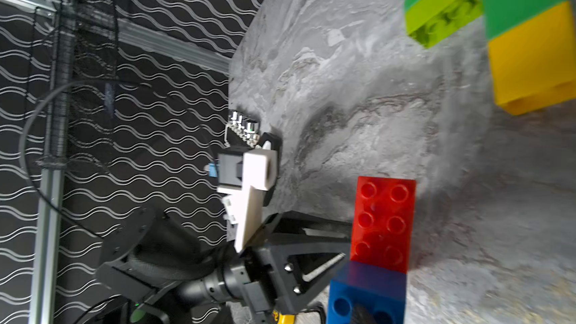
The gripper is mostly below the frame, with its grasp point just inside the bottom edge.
**Question:** Say how the jaws should travel, in their own frame, to arrive at the blue brick seen at 371,286. Tell me briefly.
**Answer:** Go 3.3 cm right, 1.0 cm up and 0.8 cm forward.

**Question:** what in-plane offset gets the end effector aligned with the yellow brick seen at 534,54 in the wrist cam view
Tell me briefly.
**Answer:** Adjust 12.8 cm right and 9.5 cm up.

**Question:** How far forward must the end effector still travel before its fingertips draw even with the yellow brick seen at 534,54? Tell me briefly.
**Answer:** 7.6 cm.

